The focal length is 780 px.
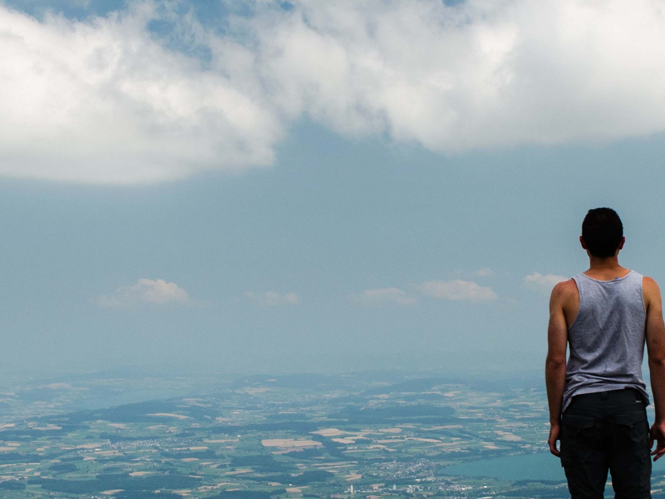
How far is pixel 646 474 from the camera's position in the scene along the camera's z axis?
684 cm

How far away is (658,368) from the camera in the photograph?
6922 mm

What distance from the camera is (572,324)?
6.96 metres

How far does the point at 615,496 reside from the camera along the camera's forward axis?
693 cm

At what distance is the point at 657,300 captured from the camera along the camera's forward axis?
7044 mm

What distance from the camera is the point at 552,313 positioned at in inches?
273

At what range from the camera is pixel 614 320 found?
6.83 m

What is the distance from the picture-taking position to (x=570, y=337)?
7012 mm
